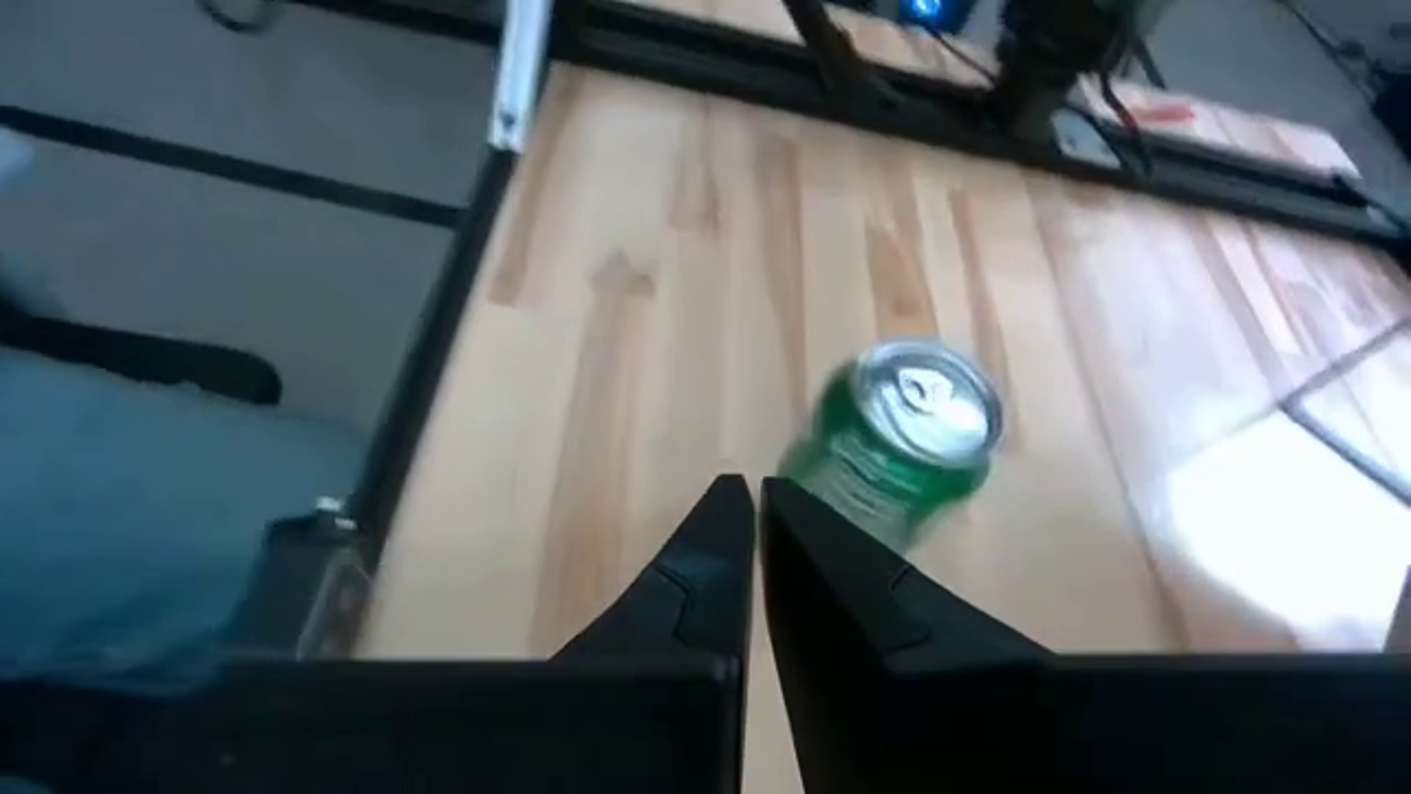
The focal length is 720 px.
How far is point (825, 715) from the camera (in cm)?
7.3
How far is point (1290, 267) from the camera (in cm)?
57.4
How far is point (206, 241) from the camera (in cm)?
133.7
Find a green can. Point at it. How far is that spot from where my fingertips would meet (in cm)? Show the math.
Where the fingertips would meet: at (772, 513), depth ≈ 10.9 cm
Green can: at (889, 459), depth ≈ 23.6 cm
Forward = object depth - fingertip depth = 23.6 - 10.9 = 12.7 cm
Right of the fingertips ≈ 5.1 cm
Down from the fingertips ≈ 0.4 cm
Distance = √(forward² + right² + down²) = √(12.7² + 5.1² + 0.4²) = 13.7 cm
